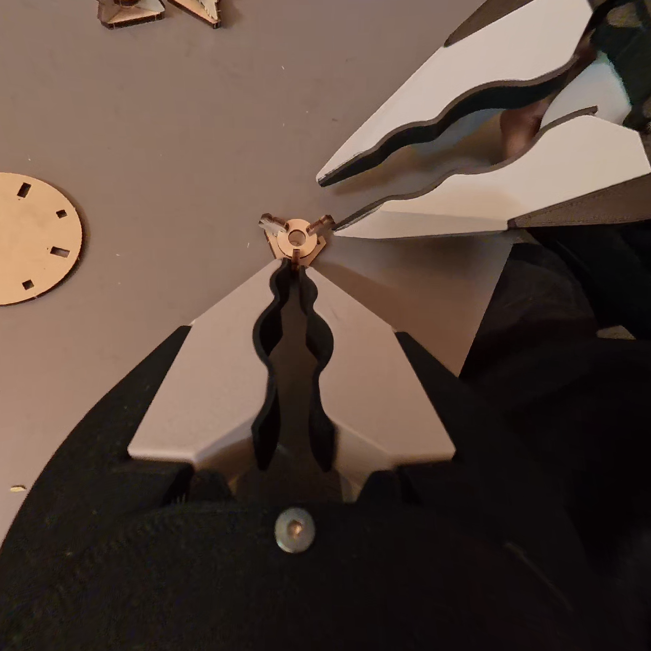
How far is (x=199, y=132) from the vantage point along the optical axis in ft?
0.499

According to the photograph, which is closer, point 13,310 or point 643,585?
point 13,310

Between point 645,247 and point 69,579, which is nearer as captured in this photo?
point 69,579

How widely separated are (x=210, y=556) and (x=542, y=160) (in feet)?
0.458

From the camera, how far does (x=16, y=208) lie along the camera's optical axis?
0.118 metres

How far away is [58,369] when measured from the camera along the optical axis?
0.390ft

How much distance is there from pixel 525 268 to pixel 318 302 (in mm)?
247

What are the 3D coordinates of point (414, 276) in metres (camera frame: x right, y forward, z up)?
(0.045, 0.180, 0.026)

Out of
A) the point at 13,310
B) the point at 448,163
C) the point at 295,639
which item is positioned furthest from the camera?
the point at 448,163

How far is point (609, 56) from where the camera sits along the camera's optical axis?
0.383 feet

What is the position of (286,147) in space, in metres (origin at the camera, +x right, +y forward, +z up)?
(-0.021, 0.167, 0.092)

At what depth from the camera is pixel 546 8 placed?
10.8cm

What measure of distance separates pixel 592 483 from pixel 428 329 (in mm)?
97

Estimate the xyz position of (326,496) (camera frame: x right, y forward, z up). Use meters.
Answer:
(-0.001, 0.146, -0.069)

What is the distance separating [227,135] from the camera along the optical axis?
6.17 inches

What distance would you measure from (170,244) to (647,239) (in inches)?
10.84

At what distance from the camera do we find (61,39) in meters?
0.136

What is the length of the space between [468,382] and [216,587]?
0.185 metres

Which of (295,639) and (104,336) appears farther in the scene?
(104,336)

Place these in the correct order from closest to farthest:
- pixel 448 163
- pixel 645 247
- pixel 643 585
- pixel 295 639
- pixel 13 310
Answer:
pixel 295 639 → pixel 13 310 → pixel 643 585 → pixel 448 163 → pixel 645 247

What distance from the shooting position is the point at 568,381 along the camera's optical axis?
0.210 meters

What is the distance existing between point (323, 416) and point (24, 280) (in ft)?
0.405

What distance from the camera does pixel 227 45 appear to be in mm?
165
